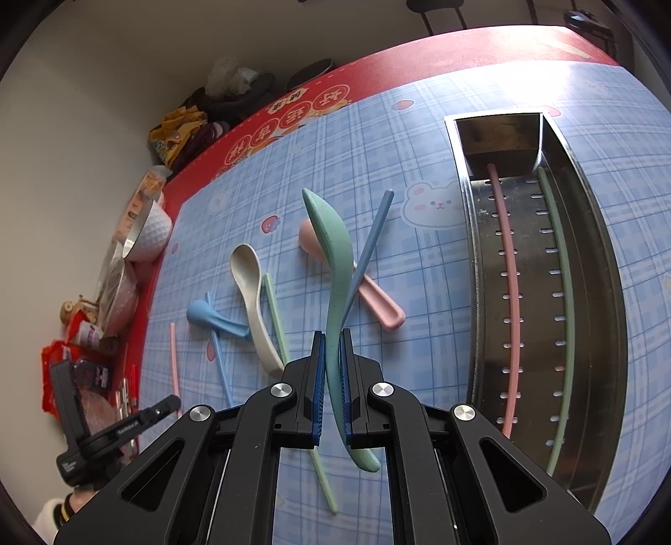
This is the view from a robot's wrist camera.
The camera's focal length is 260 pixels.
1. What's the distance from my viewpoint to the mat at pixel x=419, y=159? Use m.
about 0.22 m
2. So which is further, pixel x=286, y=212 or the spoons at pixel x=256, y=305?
pixel x=286, y=212
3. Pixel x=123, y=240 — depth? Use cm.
about 60 cm
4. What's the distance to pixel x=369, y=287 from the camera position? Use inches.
about 7 in
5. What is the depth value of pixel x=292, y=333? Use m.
about 0.22 m
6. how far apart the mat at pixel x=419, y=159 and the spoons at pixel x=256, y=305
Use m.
about 0.21 m
